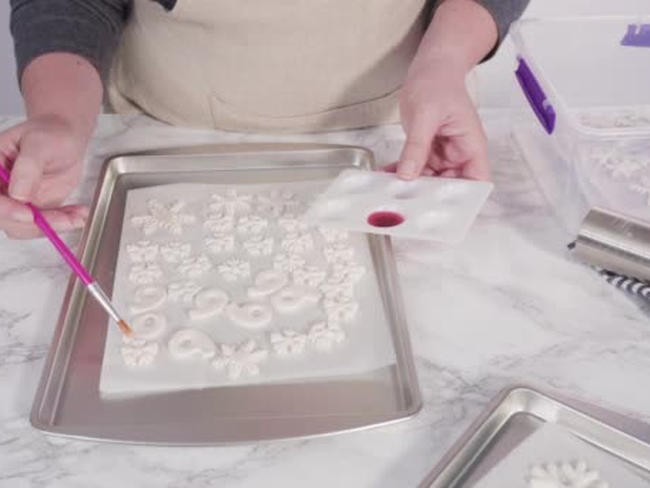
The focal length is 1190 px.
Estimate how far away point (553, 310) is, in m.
0.875
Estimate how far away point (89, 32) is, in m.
1.041
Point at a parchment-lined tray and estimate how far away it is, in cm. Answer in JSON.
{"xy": [214, 404], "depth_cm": 80.2}
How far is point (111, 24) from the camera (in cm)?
107.7
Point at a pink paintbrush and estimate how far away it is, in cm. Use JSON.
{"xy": [62, 248], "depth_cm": 86.3}
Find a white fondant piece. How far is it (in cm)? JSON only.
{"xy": [240, 358], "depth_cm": 82.5}
